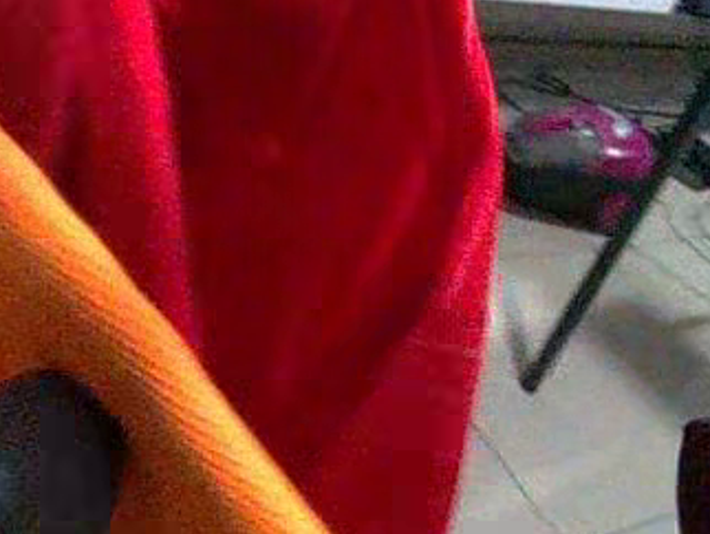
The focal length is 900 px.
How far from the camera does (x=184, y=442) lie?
9.0 cm

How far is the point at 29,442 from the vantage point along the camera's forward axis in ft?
0.253

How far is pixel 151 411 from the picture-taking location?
0.089 metres

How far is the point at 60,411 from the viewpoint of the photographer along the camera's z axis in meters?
0.082

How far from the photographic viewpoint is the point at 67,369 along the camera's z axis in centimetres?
8.9

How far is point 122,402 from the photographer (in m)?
0.089

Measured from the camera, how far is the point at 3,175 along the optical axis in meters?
0.097

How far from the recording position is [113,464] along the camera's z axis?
0.289ft

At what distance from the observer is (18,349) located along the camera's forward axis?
0.306ft
